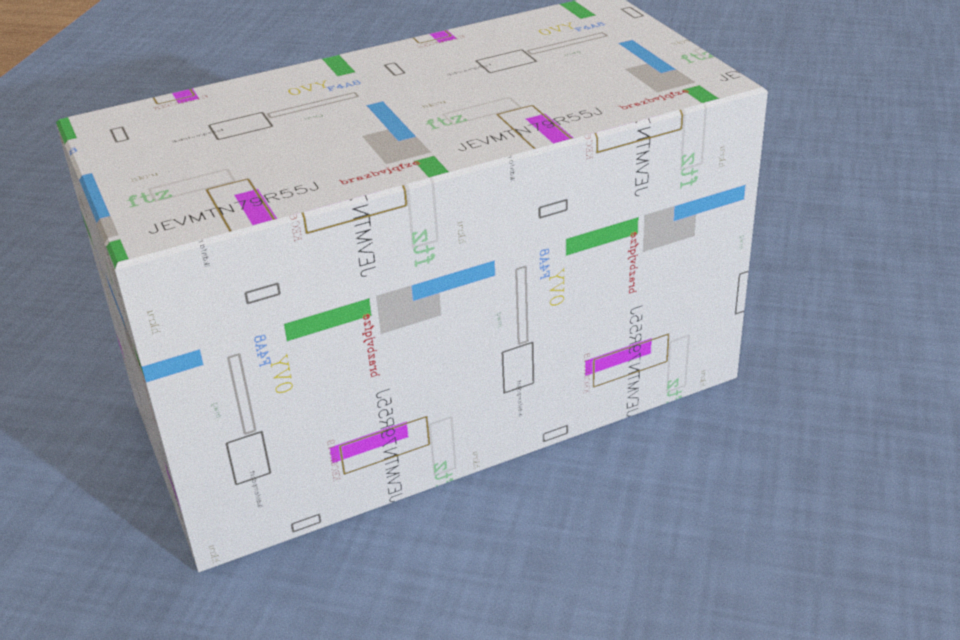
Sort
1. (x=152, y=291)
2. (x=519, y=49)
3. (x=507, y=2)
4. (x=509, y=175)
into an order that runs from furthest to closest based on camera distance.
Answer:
(x=507, y=2), (x=519, y=49), (x=509, y=175), (x=152, y=291)

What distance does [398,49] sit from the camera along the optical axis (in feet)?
0.88

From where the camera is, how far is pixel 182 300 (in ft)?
0.69

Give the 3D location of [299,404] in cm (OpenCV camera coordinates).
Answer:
(-3.6, 1.7, 23.5)

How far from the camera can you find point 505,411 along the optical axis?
26.1 cm

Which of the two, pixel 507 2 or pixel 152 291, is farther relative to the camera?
pixel 507 2

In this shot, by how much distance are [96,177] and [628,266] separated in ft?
0.36

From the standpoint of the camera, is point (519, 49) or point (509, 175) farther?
point (519, 49)

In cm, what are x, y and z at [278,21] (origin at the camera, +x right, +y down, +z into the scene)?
(-8.2, -12.1, 48.4)

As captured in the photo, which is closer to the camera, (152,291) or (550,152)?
(152,291)

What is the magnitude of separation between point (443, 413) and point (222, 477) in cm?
4.8

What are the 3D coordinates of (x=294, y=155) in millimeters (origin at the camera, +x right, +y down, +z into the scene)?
(-36, -32, 230)

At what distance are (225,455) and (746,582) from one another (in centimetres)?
10.7

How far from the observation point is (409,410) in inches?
9.80

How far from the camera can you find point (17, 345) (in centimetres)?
31.5

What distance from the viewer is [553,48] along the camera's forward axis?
0.26 m

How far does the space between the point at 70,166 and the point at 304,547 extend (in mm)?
93

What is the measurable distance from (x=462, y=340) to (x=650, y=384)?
55 millimetres

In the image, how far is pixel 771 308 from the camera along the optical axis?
313 millimetres

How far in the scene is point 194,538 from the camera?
0.794 ft

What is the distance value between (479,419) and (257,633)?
0.211ft

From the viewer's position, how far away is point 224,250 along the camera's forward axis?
0.21 m

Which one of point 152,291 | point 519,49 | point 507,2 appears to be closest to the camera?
point 152,291
